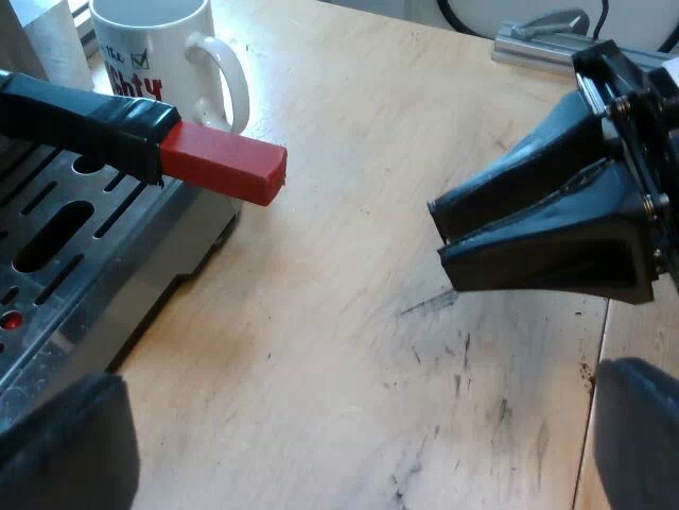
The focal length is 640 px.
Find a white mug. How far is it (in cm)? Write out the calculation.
Position in the image: (159, 53)
Edge pixels: (105, 66), (241, 66)
Span in pixels = 241 - 105 = 136 px
Real span ≈ 10.0 cm
Distance from the camera = focal length · real span / span in pixels = 640 · 10.0 / 136 = 47.1 cm
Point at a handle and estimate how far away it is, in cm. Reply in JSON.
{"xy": [74, 117], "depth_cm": 25.1}
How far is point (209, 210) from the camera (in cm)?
39.3
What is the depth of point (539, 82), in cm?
56.3
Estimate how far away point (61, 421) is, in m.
0.095
